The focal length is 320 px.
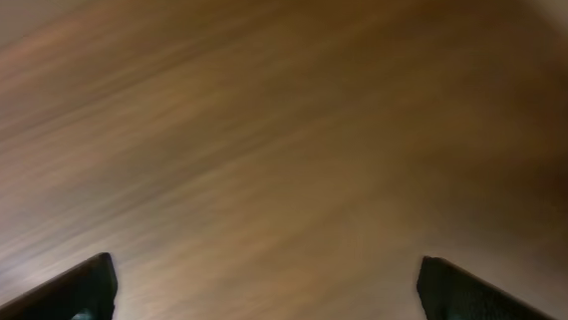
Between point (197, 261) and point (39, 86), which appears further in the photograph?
point (39, 86)

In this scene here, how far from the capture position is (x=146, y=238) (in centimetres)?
28.3

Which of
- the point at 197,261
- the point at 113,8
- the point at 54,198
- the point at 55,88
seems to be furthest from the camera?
the point at 113,8

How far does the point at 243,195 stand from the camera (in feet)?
0.951

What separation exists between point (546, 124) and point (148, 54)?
15.44 inches

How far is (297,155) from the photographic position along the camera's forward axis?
0.298 m

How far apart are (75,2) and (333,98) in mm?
306

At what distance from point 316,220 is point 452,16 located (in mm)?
254

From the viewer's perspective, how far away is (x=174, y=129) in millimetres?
311

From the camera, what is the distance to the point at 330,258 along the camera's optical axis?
27.3 centimetres

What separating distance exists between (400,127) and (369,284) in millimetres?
142

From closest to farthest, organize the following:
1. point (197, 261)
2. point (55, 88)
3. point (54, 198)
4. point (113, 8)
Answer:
point (197, 261), point (54, 198), point (55, 88), point (113, 8)

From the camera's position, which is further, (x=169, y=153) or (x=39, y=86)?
(x=39, y=86)

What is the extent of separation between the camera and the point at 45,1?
330mm

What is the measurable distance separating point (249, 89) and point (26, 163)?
0.231 metres

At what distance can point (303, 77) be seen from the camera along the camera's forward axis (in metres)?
0.320

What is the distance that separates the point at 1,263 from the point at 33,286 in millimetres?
39

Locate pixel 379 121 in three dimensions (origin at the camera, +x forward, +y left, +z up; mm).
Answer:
(305, -89, 37)

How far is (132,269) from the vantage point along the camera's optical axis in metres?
0.276

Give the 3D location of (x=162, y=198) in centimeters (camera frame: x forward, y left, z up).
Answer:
(29.2, 11.0, -3.5)

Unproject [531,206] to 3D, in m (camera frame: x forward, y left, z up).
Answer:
(0.277, -0.209, -0.039)

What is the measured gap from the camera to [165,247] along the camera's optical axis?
28.0cm
